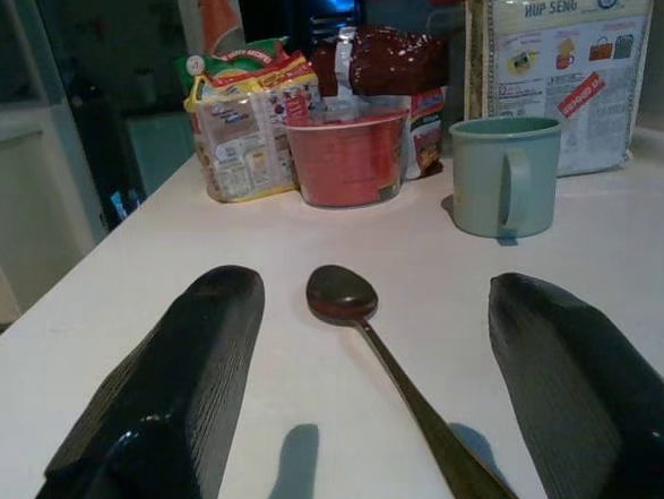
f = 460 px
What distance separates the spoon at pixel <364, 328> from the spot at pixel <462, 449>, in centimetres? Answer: 9.4 centimetres.
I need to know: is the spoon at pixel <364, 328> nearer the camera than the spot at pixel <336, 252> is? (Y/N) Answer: Y.
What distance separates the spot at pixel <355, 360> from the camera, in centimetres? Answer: 23.8 centimetres.
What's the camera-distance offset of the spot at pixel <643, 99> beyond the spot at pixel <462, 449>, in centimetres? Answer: 30.2 centimetres.
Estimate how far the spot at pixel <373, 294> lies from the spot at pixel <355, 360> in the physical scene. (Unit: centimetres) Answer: 5.8 centimetres.
